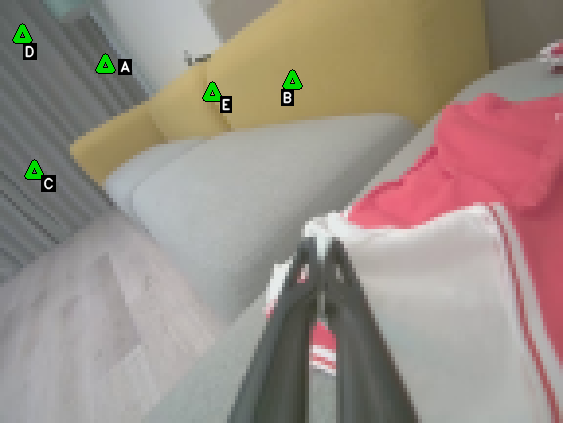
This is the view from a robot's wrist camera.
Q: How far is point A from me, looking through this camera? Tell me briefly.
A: 297.4 centimeters, roughly.
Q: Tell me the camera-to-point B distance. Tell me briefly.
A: Depth: 93.0 centimeters.
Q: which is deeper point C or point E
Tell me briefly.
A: I think point C.
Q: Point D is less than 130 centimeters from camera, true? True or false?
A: False
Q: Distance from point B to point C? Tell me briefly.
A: Close to 293.6 centimeters.
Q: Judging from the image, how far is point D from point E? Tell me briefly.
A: approx 244.4 centimeters
